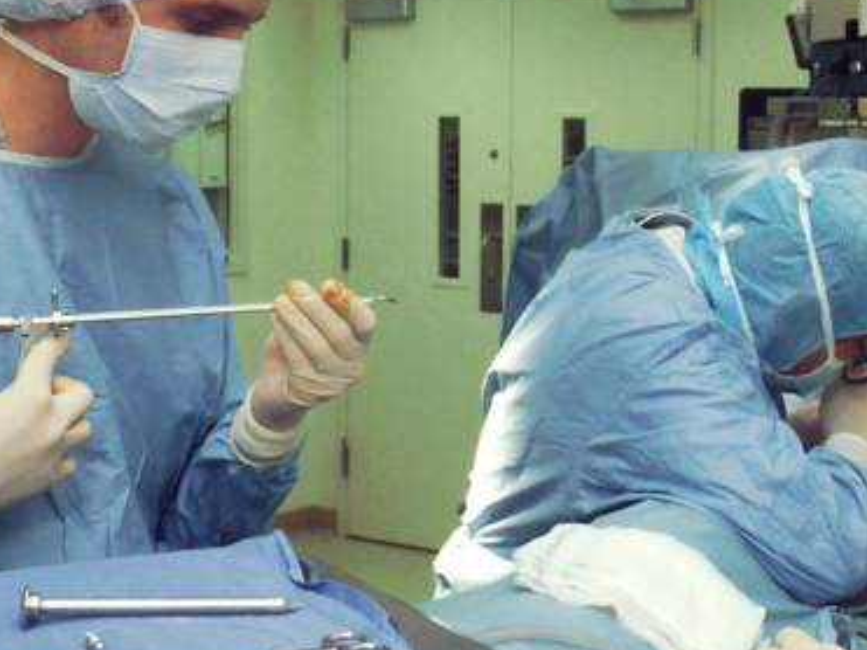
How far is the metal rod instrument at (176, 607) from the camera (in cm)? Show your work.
Endpoints: (21, 608), (299, 608)
True span ≈ 19.5 cm
Apparent span = 299 - 21 = 278 px
Focal length ≈ 1350 px
Distance = focal length · true span / apparent span = 1350 · 19.5 / 278 = 94.7 cm
